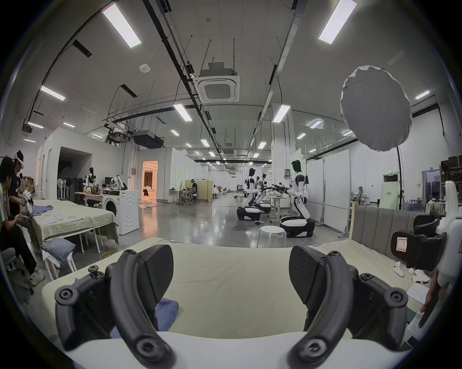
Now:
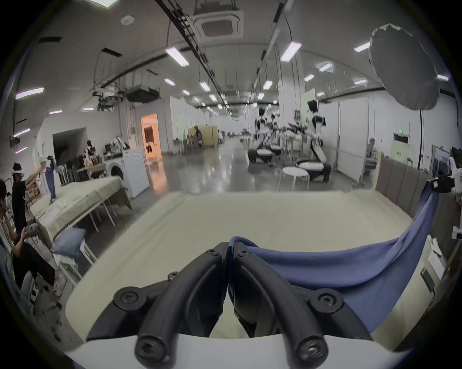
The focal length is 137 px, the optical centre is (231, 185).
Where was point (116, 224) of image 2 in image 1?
[101, 253]
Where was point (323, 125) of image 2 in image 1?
[306, 183]
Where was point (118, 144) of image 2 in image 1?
[117, 182]
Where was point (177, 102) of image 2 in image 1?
[178, 154]
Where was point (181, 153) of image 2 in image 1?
[175, 203]
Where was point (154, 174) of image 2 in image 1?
[146, 217]
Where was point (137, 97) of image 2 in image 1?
[143, 141]
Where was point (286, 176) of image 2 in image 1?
[263, 233]
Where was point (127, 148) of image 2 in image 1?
[124, 188]
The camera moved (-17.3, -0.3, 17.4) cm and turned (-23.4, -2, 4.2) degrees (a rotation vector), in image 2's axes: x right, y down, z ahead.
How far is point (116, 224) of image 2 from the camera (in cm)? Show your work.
Match in image 1: (101, 253)
Lens distortion: too large to triangulate
Estimated depth ~ 131.4 cm
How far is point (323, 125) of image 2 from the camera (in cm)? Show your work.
Match in image 1: (306, 183)
Lens distortion: too large to triangulate
Estimated depth ~ 200.9 cm
